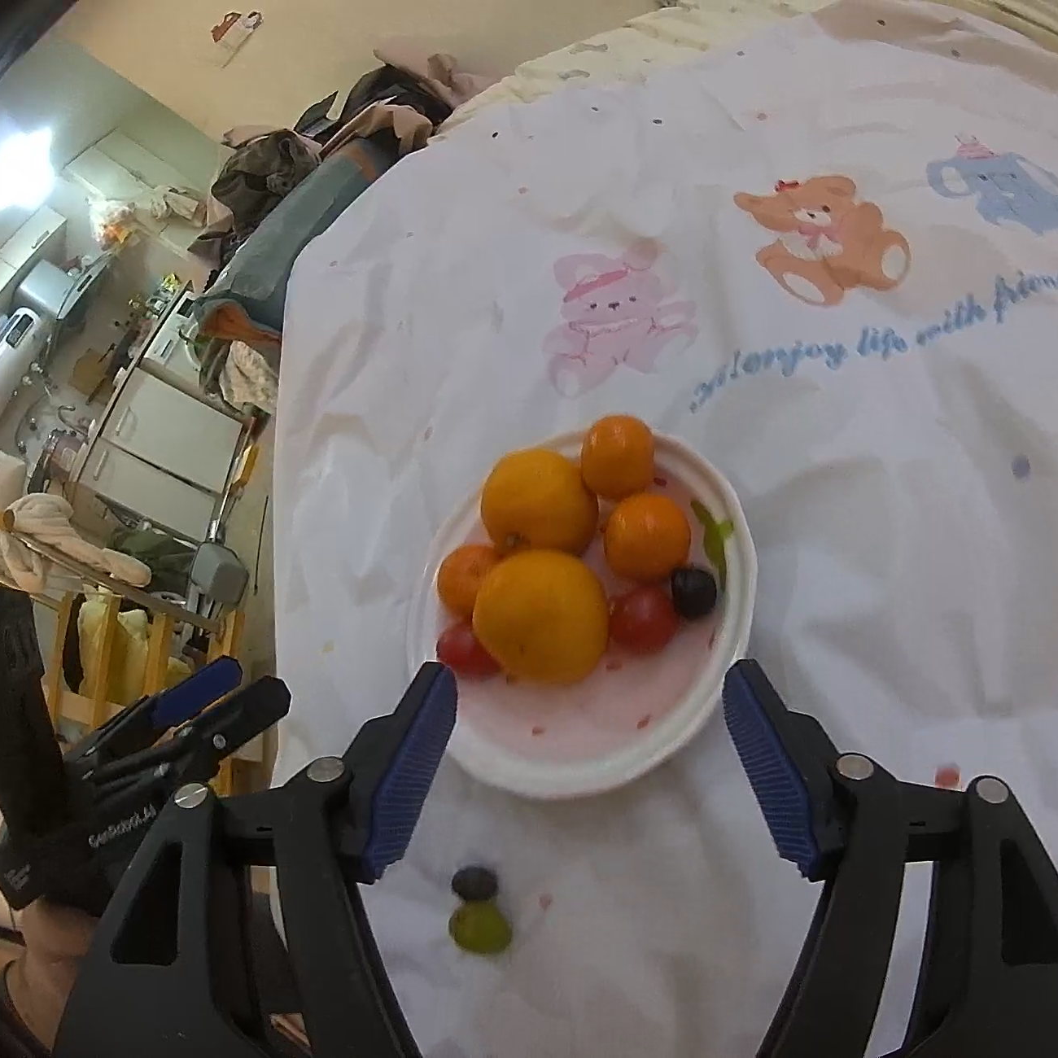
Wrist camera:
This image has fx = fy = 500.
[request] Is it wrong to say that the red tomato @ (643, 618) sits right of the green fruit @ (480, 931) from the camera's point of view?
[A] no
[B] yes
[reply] A
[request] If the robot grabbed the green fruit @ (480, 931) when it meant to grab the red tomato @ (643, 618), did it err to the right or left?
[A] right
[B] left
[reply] B
